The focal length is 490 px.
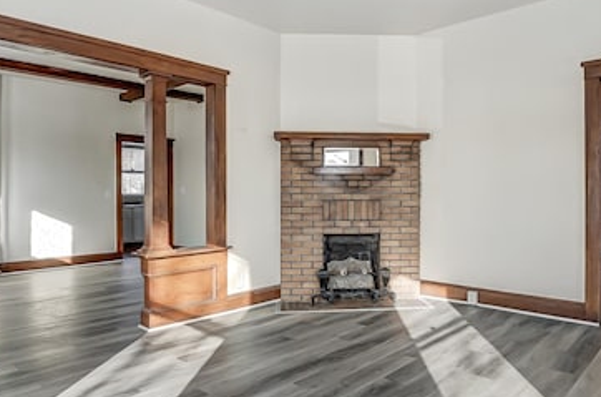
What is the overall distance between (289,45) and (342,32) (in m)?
0.58

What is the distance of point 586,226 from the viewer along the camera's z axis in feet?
13.1

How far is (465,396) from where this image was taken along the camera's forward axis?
2.64 meters

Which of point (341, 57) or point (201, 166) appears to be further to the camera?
point (201, 166)

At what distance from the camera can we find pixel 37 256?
7429 millimetres

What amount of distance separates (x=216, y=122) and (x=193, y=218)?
4453 millimetres

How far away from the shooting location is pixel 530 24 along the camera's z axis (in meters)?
4.35

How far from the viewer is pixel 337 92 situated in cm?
514

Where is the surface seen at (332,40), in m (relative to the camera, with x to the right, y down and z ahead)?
(0.36, -1.66, 5.17)

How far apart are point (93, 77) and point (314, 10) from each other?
4024mm

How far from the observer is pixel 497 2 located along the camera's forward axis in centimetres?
432

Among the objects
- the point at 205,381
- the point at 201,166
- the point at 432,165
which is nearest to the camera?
the point at 205,381

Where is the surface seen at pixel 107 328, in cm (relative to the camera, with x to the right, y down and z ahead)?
(-161, 109, 424)

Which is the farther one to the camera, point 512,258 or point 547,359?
point 512,258

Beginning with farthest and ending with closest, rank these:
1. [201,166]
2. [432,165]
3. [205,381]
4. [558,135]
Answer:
[201,166] → [432,165] → [558,135] → [205,381]

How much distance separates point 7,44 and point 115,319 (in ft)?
7.81

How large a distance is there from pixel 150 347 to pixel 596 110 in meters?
4.02

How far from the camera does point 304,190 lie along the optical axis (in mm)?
5067

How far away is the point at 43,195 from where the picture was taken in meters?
7.53

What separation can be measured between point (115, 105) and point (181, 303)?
505cm

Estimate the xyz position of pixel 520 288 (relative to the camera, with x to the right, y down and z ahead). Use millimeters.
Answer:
(2048, 831, 4410)

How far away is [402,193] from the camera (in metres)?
5.07

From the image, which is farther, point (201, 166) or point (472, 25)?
point (201, 166)
